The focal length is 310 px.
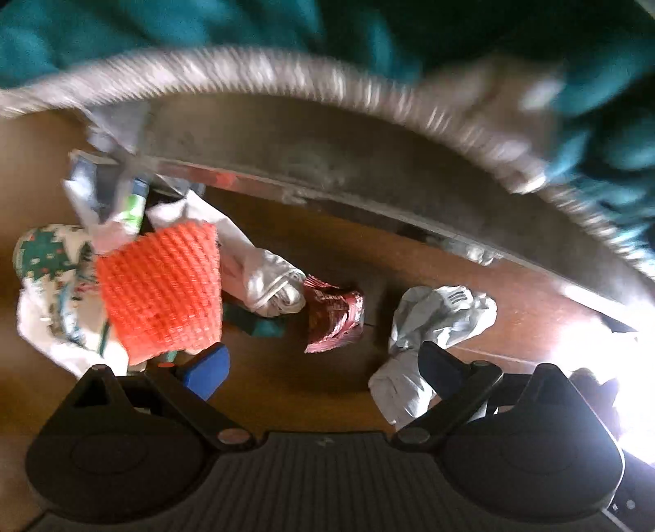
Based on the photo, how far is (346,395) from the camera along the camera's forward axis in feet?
0.778

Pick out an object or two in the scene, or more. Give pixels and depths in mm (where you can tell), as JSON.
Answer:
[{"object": "red foil wrapper", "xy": [333, 313], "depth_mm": 202}, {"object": "orange foam net sleeve", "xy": [159, 287]}, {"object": "brown wooden counter", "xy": [287, 388], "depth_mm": 233}]

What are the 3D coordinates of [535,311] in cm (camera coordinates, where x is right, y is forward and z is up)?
(20.1, 24.2, -3.7)

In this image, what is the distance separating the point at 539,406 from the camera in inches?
2.31

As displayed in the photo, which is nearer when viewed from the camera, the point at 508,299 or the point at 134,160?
the point at 134,160

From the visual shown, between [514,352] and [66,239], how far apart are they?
39.8 centimetres

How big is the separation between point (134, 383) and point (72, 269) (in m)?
0.169

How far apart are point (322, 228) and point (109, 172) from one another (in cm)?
16.2

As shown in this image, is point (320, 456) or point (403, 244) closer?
point (320, 456)

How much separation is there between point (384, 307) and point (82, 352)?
0.781 feet

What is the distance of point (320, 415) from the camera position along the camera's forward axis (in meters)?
0.236

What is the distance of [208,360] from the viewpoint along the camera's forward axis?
0.116m

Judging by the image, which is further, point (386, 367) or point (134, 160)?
point (386, 367)

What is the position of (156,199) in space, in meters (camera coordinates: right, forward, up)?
(-0.117, 0.187, 0.050)

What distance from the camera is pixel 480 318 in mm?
203

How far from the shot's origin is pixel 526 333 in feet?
0.792

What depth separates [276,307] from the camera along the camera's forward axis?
0.209 m

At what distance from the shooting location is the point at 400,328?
22.4cm
